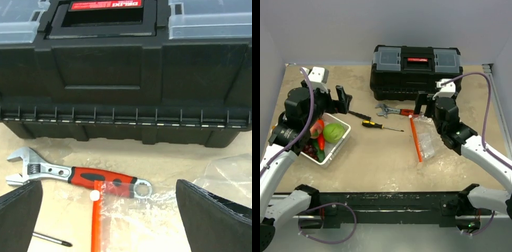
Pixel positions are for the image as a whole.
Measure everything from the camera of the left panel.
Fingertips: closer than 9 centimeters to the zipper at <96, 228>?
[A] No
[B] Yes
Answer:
[A]
